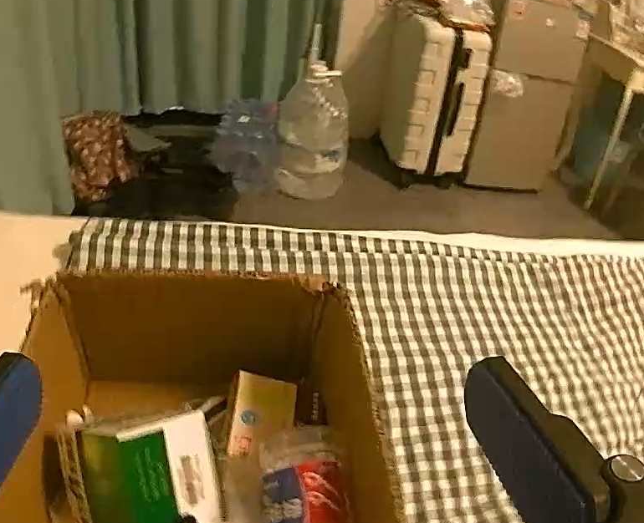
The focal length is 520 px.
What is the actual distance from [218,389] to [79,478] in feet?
0.493

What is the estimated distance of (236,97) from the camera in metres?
2.041

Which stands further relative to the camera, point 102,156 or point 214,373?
point 102,156

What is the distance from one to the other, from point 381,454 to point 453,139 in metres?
1.672

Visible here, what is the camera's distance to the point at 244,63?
196.9 centimetres

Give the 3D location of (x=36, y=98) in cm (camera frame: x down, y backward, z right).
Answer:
(-38.5, -105.4, -68.0)

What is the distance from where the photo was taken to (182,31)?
5.982ft

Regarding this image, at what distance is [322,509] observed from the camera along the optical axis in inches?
11.67

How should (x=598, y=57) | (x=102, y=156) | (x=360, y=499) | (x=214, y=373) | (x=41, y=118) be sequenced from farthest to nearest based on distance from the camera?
(x=598, y=57) → (x=102, y=156) → (x=41, y=118) → (x=214, y=373) → (x=360, y=499)

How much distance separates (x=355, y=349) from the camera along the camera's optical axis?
33.1cm

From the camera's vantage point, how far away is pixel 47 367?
31.2 cm

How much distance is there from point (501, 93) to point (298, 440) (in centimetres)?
167.5

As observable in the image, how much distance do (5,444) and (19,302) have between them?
0.458 meters

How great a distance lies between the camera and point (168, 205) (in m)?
1.519

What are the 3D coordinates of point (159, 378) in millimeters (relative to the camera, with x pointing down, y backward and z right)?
(98, -398, -130)

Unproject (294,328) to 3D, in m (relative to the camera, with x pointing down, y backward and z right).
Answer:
(0.050, -0.382, -0.020)

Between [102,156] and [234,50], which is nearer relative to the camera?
[102,156]

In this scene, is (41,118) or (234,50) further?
(234,50)

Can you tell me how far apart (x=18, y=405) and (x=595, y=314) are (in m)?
0.638

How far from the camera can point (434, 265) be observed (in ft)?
1.943

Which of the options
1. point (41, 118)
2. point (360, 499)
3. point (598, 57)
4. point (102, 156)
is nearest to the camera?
point (360, 499)

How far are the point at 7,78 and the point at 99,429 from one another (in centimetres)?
94.6

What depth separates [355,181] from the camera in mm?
1864
